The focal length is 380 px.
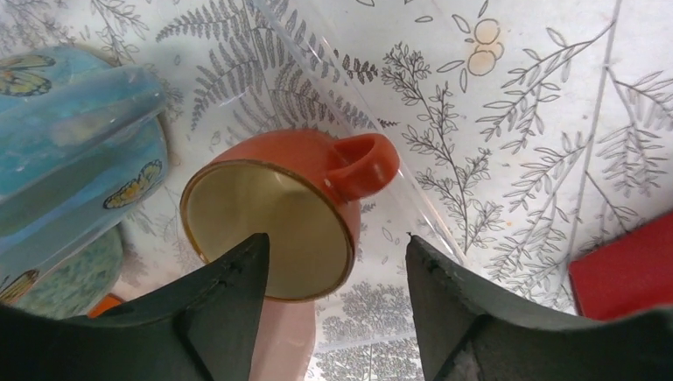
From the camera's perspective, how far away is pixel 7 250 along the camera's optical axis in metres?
0.125

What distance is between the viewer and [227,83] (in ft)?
0.558

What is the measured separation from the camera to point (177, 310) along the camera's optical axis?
2.87 inches

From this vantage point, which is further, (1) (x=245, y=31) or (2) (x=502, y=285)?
(2) (x=502, y=285)

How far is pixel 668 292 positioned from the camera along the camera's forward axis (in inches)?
4.83

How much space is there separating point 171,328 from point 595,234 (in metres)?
0.166

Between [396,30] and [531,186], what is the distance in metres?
0.083

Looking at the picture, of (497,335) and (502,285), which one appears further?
(502,285)

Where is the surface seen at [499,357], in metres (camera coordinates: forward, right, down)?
(0.060, 0.027, 0.027)

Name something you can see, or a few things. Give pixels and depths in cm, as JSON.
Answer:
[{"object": "small red-orange mug", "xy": [276, 217], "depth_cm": 14.8}]

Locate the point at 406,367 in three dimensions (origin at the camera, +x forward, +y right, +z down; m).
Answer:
(0.251, 0.047, 0.119)

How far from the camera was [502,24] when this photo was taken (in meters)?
0.125

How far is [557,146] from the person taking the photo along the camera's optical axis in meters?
0.142

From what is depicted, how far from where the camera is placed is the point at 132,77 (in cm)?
13.2

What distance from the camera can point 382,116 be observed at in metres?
0.157

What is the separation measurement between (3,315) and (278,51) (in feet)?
0.446

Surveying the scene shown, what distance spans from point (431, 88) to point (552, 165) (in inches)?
2.24

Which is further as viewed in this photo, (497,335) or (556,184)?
(556,184)
